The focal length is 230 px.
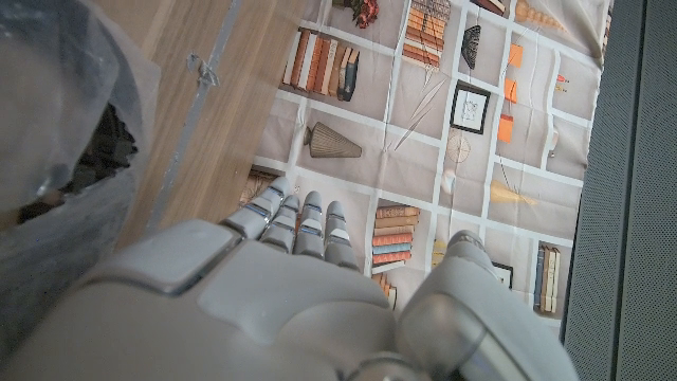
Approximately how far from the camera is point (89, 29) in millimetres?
98

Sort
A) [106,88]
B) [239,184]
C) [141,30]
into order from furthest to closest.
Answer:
[239,184]
[141,30]
[106,88]

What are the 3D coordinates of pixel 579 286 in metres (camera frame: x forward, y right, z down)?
(1.005, 1.011, 0.345)

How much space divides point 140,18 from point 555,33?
3.115ft

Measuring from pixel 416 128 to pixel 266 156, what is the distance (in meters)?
0.36

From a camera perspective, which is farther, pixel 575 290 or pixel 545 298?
pixel 575 290

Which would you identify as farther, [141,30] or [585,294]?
[585,294]

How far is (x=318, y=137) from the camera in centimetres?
53.6

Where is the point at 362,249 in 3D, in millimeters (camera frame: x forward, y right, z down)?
(535, 45, 106)

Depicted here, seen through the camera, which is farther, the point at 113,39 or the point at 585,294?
the point at 585,294

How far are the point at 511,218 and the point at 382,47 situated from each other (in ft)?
1.71

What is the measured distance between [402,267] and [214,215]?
0.41 m

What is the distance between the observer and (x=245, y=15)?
0.28 m

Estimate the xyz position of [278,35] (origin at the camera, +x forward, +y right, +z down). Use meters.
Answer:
(0.427, -0.116, -0.274)

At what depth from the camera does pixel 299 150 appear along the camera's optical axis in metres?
0.52

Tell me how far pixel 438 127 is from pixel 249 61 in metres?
0.45

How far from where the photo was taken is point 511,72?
2.076 feet

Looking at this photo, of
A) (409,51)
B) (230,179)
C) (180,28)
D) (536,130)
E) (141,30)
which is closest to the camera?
(141,30)

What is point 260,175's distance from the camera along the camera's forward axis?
19.75 inches

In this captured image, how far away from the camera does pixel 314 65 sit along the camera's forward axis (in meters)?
0.54

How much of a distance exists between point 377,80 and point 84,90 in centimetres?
55.2

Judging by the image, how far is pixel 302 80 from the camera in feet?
1.76

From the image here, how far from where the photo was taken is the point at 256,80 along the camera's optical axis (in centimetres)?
38.0
